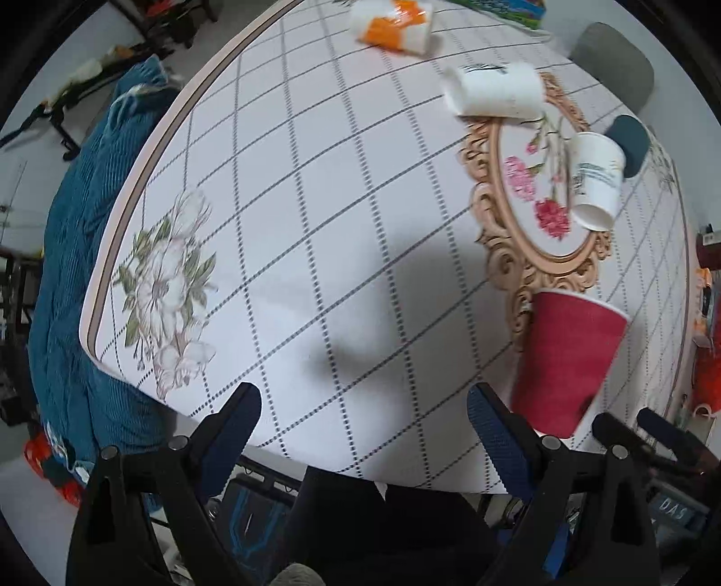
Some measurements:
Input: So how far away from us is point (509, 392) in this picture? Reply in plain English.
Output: I'd say 21.5 cm.
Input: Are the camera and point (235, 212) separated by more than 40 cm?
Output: No.
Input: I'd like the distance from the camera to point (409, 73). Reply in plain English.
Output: I'd say 22.2 cm.
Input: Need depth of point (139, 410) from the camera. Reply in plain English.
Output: The depth is 67.0 cm.
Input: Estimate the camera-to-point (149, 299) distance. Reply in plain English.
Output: It's roughly 20.7 cm from the lens.
